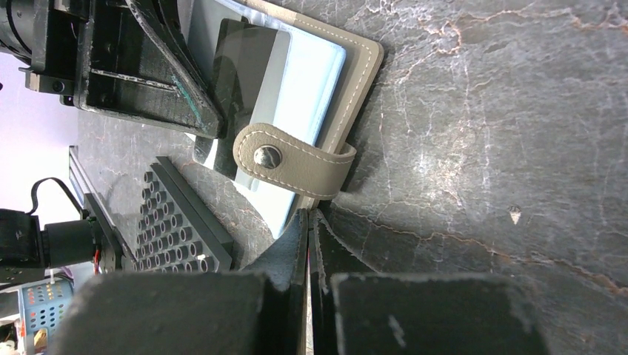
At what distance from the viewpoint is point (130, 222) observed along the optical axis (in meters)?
0.383

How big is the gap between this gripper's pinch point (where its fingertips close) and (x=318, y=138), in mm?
36

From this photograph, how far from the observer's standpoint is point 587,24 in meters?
0.081

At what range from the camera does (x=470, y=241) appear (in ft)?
0.341

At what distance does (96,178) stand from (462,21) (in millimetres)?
563

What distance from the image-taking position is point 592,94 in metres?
0.081

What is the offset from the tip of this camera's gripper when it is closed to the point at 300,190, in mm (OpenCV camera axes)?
(-3, -12, -31)

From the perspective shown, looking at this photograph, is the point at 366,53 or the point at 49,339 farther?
the point at 49,339

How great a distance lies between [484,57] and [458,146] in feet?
0.093

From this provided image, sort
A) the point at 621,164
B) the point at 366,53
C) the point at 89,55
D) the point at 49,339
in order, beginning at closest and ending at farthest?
the point at 621,164 < the point at 366,53 < the point at 89,55 < the point at 49,339

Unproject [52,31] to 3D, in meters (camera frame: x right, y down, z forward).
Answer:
(-0.140, -0.080, 0.171)

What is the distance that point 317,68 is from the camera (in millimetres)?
135

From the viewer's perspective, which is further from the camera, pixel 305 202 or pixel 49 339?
pixel 49 339

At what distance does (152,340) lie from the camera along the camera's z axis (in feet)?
0.099

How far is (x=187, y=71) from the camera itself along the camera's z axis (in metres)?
0.182

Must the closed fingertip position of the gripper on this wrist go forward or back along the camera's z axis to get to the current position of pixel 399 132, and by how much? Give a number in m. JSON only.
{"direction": "back", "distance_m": 0.029}

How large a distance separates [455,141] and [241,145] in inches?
2.78

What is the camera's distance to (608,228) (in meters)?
0.080

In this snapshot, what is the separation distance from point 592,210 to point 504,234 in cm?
2.2

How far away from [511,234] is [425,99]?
0.169ft

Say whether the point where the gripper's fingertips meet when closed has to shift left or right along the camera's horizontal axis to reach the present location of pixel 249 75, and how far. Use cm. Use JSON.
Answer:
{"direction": "left", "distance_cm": 3.2}

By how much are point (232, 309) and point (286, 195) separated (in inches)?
4.82

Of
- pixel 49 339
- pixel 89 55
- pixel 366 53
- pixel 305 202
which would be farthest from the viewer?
pixel 49 339

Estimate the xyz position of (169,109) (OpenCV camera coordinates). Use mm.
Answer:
(-85, -41, 189)

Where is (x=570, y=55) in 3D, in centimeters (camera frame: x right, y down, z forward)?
(6.8, -3.2, 8.3)

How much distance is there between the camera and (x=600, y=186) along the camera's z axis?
8.1cm

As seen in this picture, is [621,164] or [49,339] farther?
[49,339]
